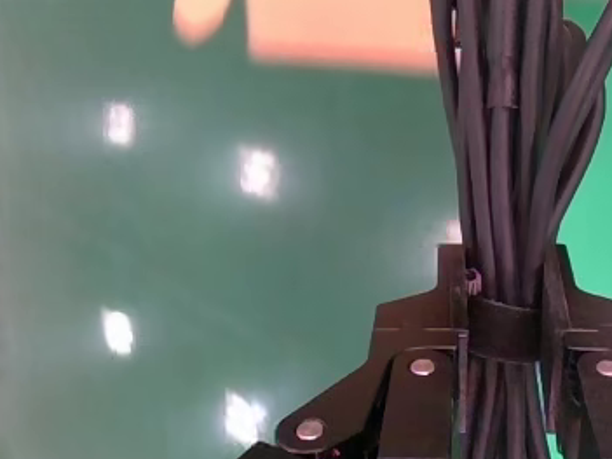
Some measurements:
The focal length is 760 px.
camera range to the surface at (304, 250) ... 0.487 m
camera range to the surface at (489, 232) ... 0.149 m
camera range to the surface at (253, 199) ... 0.519 m
